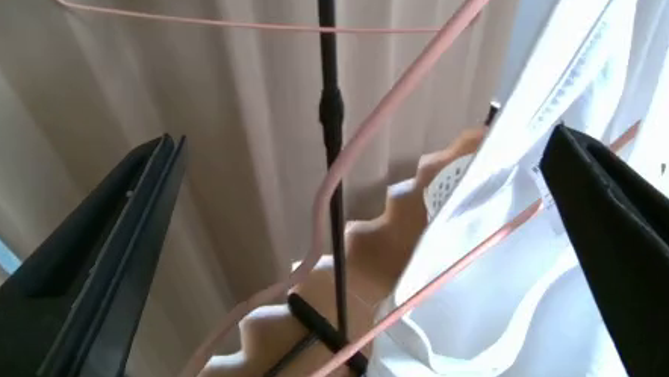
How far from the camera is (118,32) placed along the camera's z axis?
58.7 cm

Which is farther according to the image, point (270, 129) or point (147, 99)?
point (270, 129)

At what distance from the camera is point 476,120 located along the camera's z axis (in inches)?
58.00

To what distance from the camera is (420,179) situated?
1487 mm

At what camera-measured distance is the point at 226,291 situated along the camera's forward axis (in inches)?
43.83

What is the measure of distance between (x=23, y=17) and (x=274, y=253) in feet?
2.48

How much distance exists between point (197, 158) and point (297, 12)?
284 mm

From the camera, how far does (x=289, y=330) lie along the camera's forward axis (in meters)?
1.29

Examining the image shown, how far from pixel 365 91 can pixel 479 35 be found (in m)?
0.38

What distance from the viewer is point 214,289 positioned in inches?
42.27

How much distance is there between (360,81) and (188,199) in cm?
40.7

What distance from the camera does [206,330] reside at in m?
1.17

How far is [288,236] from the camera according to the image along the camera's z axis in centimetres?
115.4

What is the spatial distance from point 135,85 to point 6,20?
16.9 cm

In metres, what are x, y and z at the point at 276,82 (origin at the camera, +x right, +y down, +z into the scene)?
(-0.098, -0.179, 0.818)

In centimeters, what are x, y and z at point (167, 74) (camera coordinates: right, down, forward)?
(-23.1, -15.7, 66.8)

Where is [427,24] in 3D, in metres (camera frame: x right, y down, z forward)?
(0.195, -0.344, 1.020)

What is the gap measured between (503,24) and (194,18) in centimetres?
87.0

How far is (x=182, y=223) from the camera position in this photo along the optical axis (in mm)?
873

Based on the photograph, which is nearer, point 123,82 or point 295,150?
point 123,82
